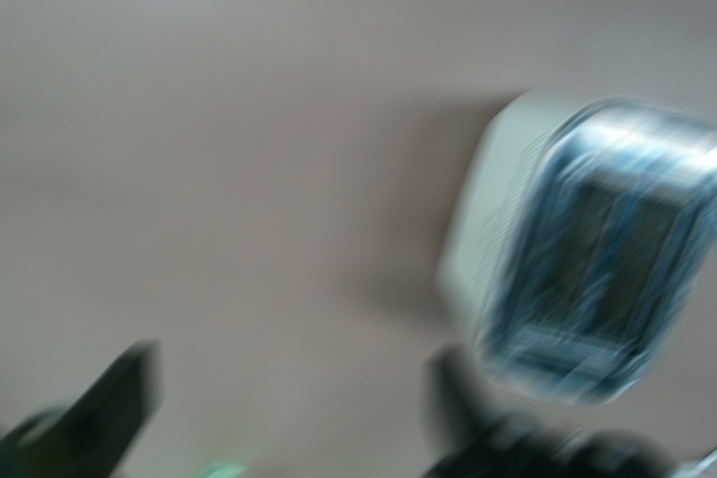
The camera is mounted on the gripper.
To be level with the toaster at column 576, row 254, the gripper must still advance 9.4 inches.
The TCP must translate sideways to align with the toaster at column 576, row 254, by 8.9 inches right.
